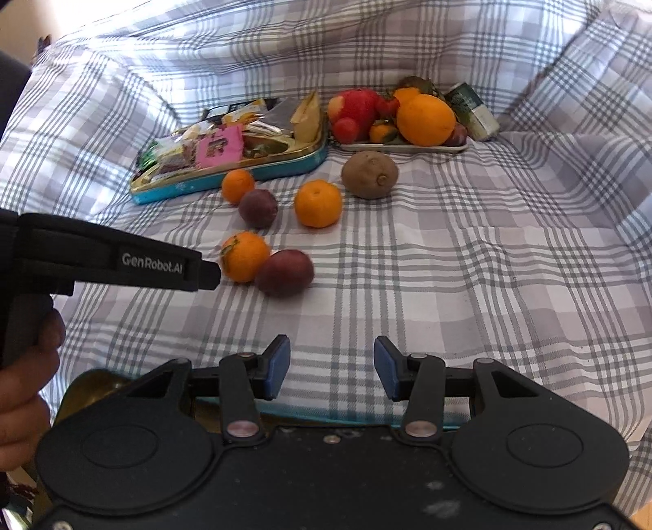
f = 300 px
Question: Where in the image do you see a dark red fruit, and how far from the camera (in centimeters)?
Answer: (285, 272), 21 centimeters

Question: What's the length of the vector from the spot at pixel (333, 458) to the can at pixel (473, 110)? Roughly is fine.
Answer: Around 47 centimeters.

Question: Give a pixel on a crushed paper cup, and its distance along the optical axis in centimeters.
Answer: No crushed paper cup in this image.

